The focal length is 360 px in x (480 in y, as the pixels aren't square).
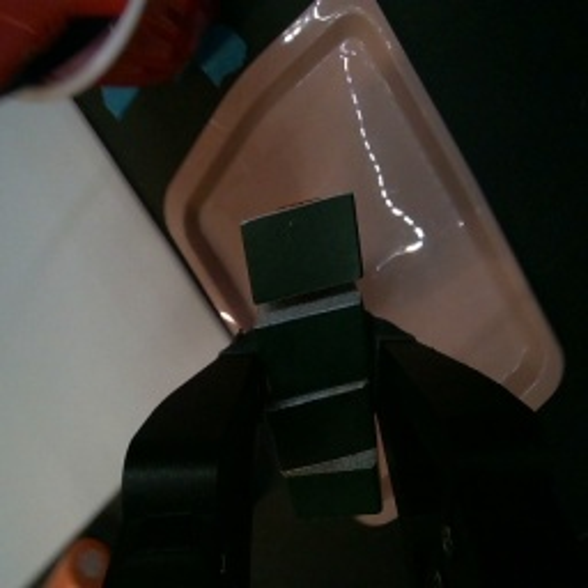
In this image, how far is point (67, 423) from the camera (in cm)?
26.2

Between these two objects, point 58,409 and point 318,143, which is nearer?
point 318,143

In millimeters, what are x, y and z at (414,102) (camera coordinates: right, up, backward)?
(66, 80, -198)

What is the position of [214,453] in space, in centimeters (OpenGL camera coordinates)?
(-1.6, -2.4, -7.2)

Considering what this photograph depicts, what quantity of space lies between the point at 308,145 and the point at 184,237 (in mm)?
87

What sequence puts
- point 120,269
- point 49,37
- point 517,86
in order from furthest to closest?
point 120,269 → point 517,86 → point 49,37

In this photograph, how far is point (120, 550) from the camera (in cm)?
6.7

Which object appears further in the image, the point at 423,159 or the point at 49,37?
the point at 423,159

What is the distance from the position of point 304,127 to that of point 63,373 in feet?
0.696

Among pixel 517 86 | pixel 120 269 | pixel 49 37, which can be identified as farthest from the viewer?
pixel 120 269

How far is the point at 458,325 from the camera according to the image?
0.728ft

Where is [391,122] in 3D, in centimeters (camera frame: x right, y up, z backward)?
(5.5, 7.4, -20.6)

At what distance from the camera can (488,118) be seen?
20.1cm

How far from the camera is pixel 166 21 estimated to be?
0.427 feet

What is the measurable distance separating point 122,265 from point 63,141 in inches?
2.68

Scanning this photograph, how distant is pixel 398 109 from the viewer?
0.204 metres

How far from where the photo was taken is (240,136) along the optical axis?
0.702ft

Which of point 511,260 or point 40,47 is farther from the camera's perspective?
point 511,260

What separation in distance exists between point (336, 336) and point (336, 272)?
1.5 centimetres

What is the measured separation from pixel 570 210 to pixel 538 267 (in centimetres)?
2.9

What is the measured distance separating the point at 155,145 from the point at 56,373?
144 millimetres

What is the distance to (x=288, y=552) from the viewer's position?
10.37 inches

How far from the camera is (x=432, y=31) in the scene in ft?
0.642
